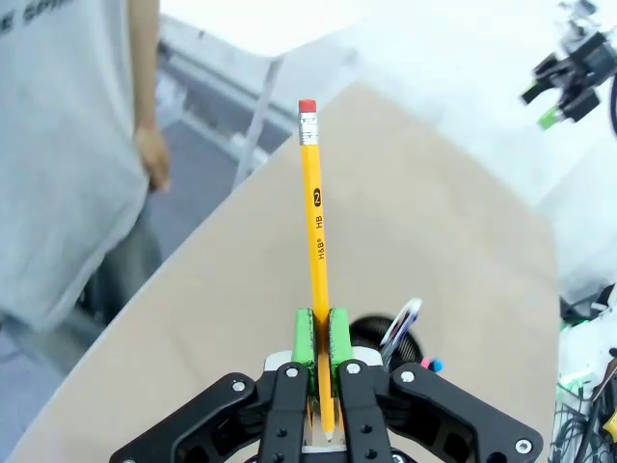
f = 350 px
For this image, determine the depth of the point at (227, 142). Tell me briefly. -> Roughly 69.0 inches.
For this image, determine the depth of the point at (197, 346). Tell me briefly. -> Roughly 12.5 inches.
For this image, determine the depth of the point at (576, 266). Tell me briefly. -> Roughly 62.0 inches.
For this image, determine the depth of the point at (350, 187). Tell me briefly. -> Roughly 20.0 inches.
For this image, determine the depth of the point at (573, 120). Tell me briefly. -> Roughly 14.3 inches.
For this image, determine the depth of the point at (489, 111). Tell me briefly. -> Roughly 55.7 inches.
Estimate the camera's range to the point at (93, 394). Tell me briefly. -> Roughly 10.0 inches from the viewpoint.
